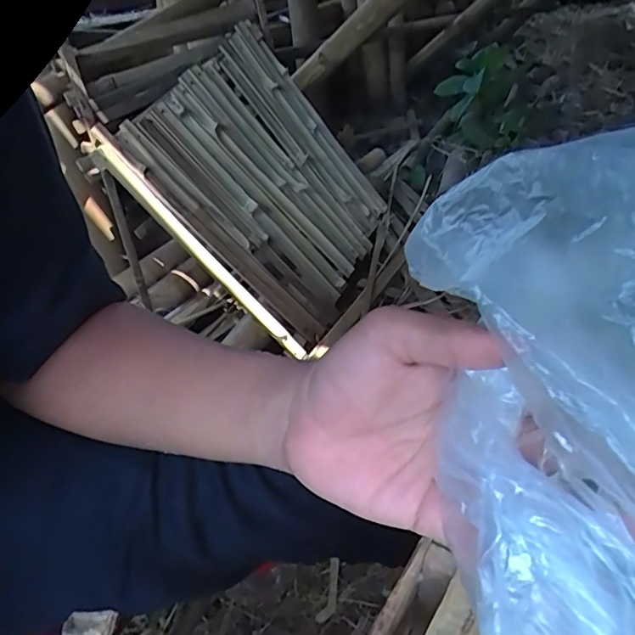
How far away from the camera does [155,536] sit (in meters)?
0.36

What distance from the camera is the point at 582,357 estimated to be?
150mm

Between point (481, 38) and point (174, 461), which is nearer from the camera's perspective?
point (174, 461)

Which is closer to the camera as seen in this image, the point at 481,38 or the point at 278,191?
the point at 278,191

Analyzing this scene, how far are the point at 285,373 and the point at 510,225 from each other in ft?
0.51

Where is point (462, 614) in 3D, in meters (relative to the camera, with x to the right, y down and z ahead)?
(0.082, 0.168, 0.298)

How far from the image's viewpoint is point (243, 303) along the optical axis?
3.134 feet

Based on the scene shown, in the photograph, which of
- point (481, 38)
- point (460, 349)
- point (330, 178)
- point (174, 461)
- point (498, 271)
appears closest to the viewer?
point (498, 271)

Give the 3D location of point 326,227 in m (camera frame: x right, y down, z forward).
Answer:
(0.019, -0.187, 1.100)

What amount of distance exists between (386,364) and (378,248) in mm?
952

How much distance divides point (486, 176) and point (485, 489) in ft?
0.36

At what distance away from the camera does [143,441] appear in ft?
1.10

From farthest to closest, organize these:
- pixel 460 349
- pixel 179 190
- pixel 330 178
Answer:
pixel 330 178 → pixel 179 190 → pixel 460 349

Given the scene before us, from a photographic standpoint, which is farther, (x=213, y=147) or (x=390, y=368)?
(x=213, y=147)

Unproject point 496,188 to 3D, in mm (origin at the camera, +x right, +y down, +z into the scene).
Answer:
(61, -44, 179)

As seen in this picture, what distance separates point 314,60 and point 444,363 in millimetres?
1112

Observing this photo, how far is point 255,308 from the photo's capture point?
3.140ft

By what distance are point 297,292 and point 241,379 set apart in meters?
0.72

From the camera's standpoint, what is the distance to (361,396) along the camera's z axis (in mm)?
239

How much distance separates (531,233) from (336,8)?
1899 mm

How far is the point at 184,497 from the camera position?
1.197 feet

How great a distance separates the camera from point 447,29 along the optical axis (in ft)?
5.88

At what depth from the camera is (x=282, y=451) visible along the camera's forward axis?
272mm
